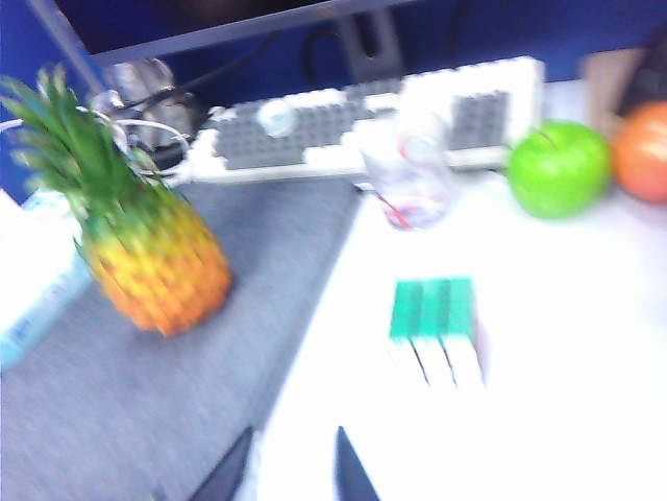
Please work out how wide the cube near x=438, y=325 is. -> 5.3 cm
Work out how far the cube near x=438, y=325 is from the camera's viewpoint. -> 30.8 cm
